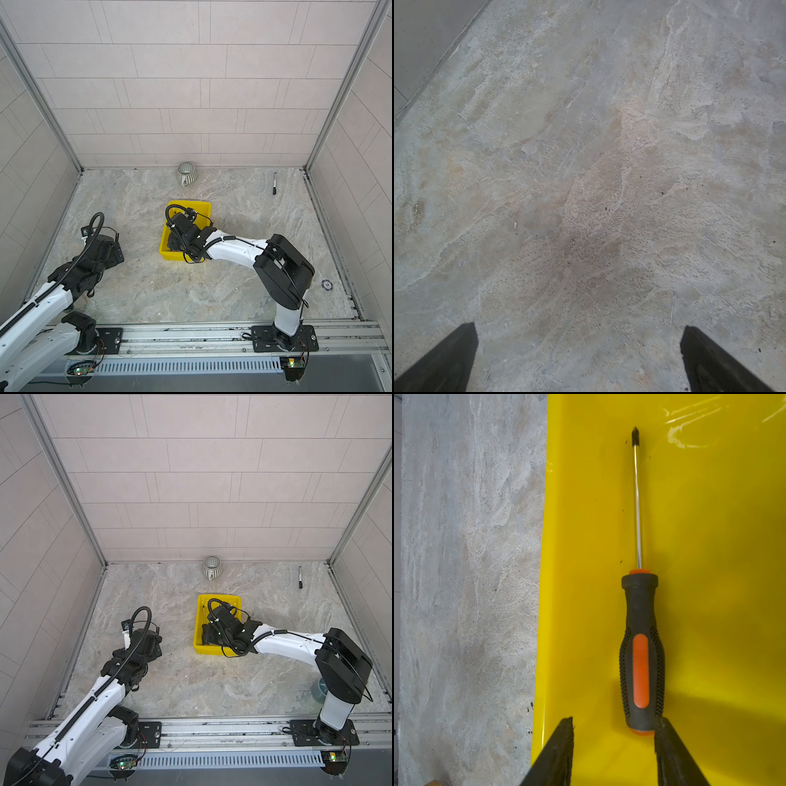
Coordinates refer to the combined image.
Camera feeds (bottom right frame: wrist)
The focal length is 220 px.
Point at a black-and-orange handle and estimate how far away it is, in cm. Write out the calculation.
Location: (639, 652)
Opposite edges: (620, 651), (663, 650)
Size in the image = sqrt((663 - 620)^2 + (651 - 650)^2) = 43 px
Real size: about 2.7 cm
Distance = focal length * real size / size in the image = 220 * 2.7 / 43 = 13.8 cm
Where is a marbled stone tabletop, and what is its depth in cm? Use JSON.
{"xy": [464, 563], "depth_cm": 31.5}
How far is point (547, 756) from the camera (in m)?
0.069
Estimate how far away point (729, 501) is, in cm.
13.6
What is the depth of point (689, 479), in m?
0.147
